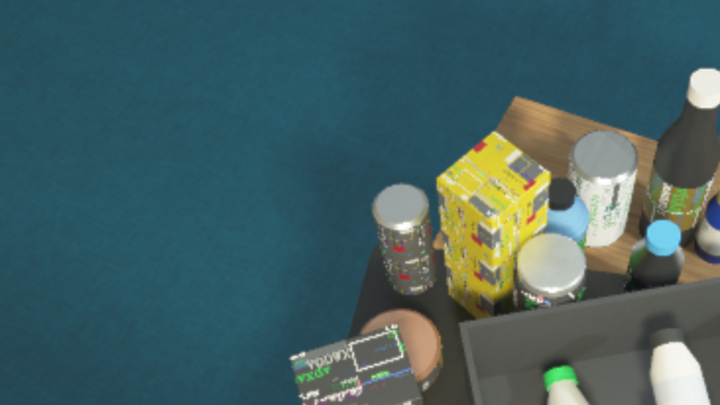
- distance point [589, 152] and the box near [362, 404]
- 34.6 centimeters.
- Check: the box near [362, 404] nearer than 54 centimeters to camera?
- No.
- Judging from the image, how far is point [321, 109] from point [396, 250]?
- 152.2 centimeters.
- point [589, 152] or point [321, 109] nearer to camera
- Point [589, 152].
